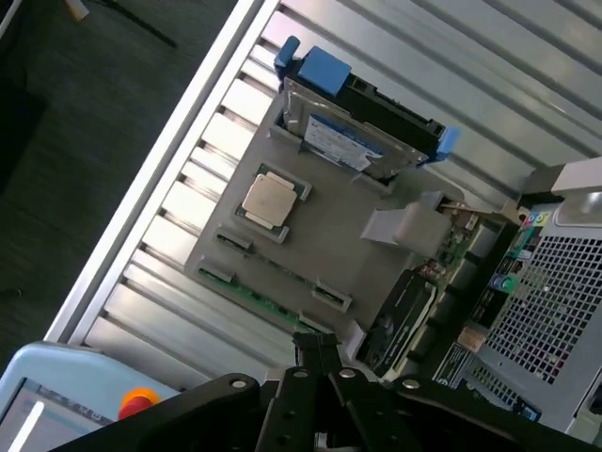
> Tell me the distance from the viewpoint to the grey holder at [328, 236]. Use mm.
372 millimeters.
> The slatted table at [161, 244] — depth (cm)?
37.5 centimeters.
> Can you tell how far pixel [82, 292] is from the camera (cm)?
37.2 centimeters.
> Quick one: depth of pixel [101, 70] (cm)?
120.4 centimeters.
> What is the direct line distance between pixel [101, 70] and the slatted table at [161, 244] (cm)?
111.5 centimeters.
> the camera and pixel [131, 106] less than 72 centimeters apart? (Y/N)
N.
